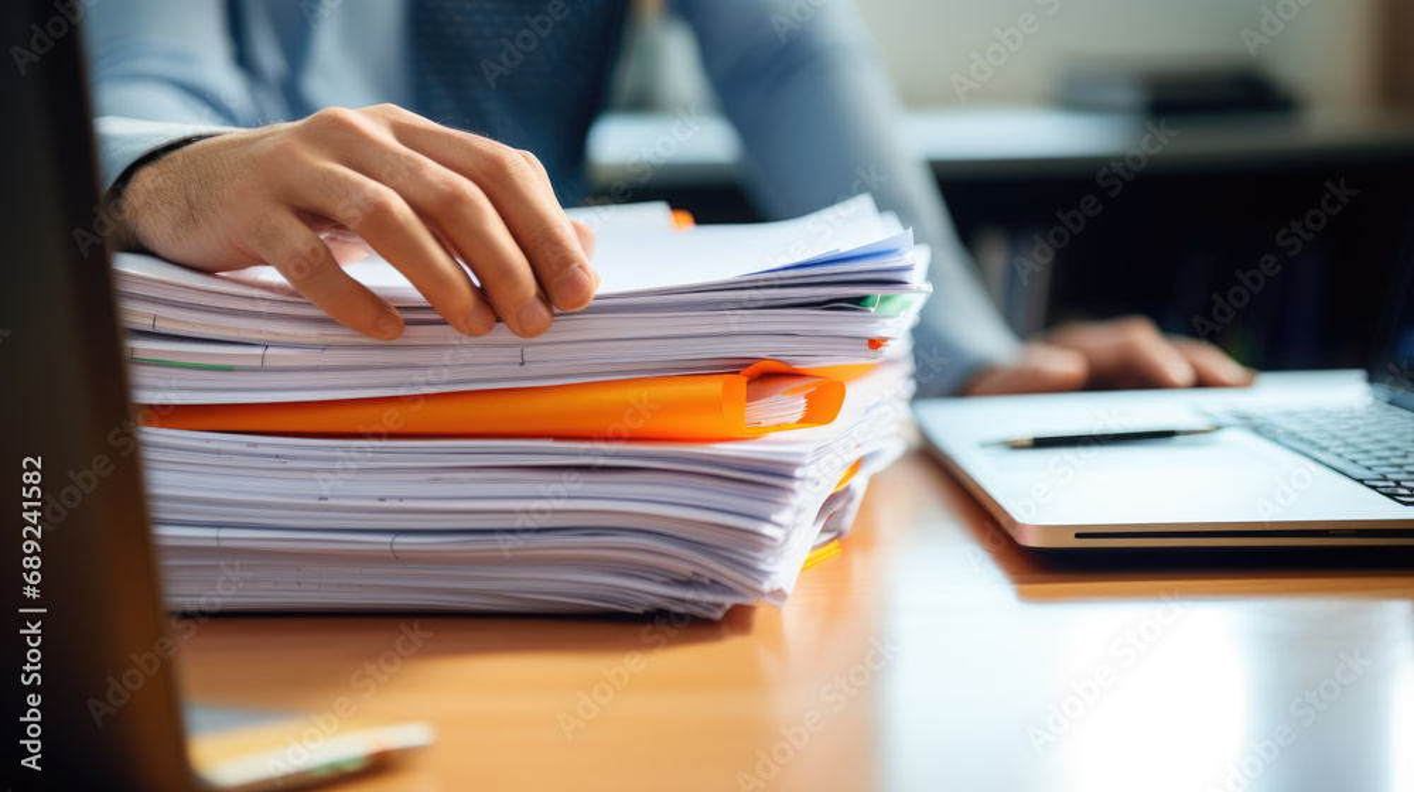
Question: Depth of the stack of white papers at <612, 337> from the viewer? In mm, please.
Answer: Roughly 408 mm.

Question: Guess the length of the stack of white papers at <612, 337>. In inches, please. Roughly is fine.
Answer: Roughly 11 in.

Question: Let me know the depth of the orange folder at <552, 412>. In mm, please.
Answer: Roughly 403 mm.

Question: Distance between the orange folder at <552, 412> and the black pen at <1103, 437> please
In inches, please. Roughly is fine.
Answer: Roughly 11 in.

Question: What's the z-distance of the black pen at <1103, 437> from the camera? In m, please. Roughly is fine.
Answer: Roughly 0.55 m.

